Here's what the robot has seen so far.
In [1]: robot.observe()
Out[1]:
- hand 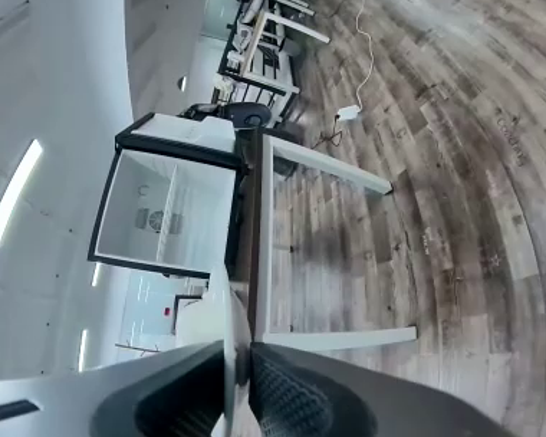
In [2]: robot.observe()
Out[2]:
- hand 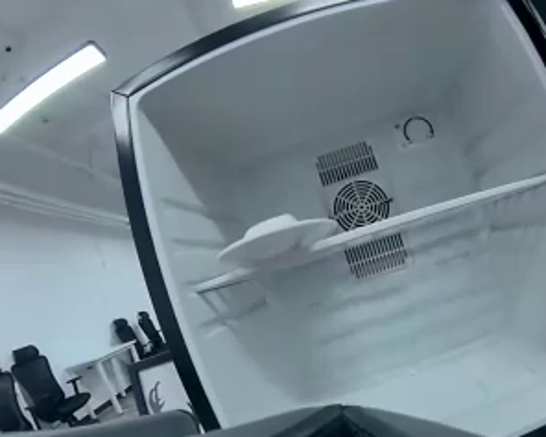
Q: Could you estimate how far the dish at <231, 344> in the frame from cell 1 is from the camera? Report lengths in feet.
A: 0.3 feet.
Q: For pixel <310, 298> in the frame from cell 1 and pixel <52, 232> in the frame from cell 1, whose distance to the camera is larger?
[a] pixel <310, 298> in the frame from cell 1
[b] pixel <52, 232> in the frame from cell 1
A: b
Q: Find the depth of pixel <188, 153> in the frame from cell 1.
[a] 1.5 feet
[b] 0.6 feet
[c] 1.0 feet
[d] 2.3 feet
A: d
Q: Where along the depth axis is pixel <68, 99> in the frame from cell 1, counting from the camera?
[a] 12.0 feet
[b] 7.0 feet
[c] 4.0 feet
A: b
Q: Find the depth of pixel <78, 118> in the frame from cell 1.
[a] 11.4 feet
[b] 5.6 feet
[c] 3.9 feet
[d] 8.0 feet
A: d
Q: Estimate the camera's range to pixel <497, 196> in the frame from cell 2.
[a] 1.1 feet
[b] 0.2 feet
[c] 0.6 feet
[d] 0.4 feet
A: c
